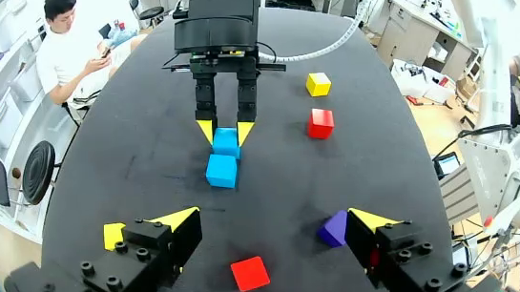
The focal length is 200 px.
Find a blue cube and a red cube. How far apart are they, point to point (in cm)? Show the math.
Blue cube: pixel (221, 171), depth ≈ 21.9 cm
Red cube: pixel (322, 118), depth ≈ 27.3 cm
Offset in the image plane ≈ 14.1 cm
Depth offset = 27.3 − 21.9 = 5.4 cm
Distance = √(offset in the image plane² + depth offset²) = √(14.1² + 5.4²) = 15.1 cm
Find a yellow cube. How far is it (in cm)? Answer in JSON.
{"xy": [317, 85], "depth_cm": 32.0}
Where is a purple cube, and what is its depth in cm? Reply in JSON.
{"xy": [332, 231], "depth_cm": 18.5}
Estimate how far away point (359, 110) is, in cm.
33.4
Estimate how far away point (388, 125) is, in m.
0.319
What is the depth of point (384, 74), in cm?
41.5
